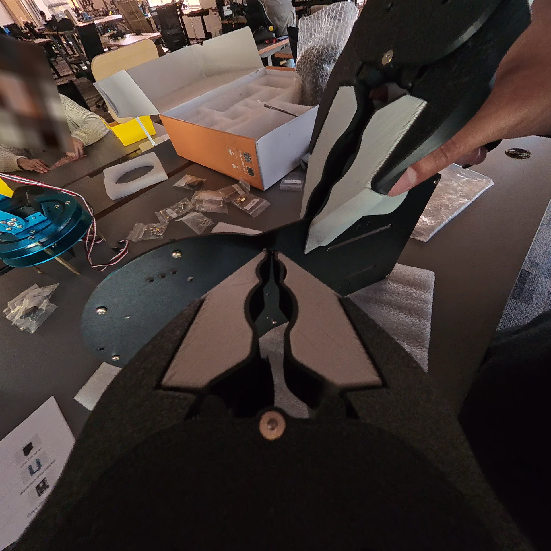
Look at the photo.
I need the actual distance from the point at (413, 399) to the point at (438, 298), not the on-screen one. Use centimeters. No need to be exact. Say it as you would aloud.
Twenty-four centimetres

depth of the point at (438, 298)
Use centimeters. No need to be exact. Say it as you would aloud.
Twenty-six centimetres

What's the straight distance from the point at (14, 263) over to the point at (331, 19), in centimeters? No need to be exact. Say it as you would aloud.
Sixty-eight centimetres

quick q: the point at (331, 19) farther from cam than the point at (521, 381)? Write 1 for yes and 0 for no.
1

the depth at the point at (413, 399), in centimeters? No need to be exact. Say it as you would aloud.
Six centimetres

